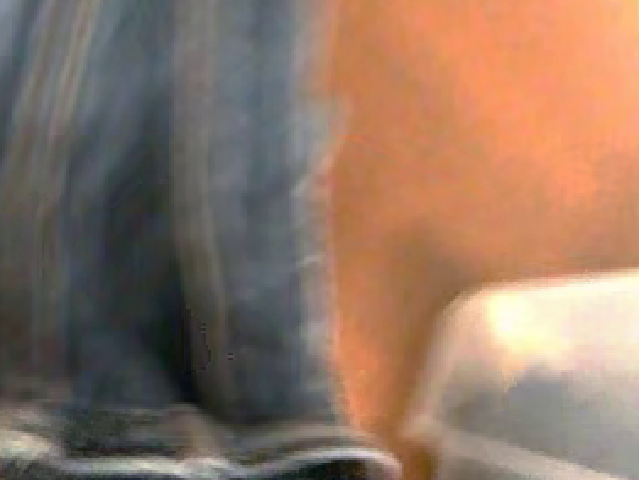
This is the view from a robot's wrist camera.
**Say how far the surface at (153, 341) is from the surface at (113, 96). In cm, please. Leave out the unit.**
8.1

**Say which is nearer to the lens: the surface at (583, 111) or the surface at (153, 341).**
surface at (153, 341)

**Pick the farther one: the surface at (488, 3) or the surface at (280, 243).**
surface at (488, 3)

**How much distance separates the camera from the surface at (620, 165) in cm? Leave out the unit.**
44.5

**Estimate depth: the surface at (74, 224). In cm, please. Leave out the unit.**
24.7

